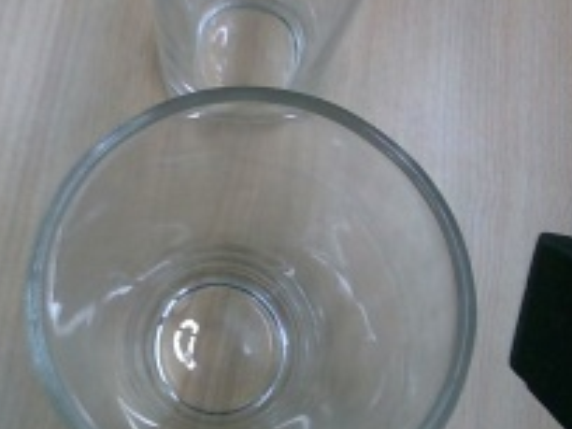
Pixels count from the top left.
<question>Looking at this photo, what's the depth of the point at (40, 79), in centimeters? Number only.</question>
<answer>20.5</answer>
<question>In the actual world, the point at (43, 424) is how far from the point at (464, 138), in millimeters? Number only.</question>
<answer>167</answer>
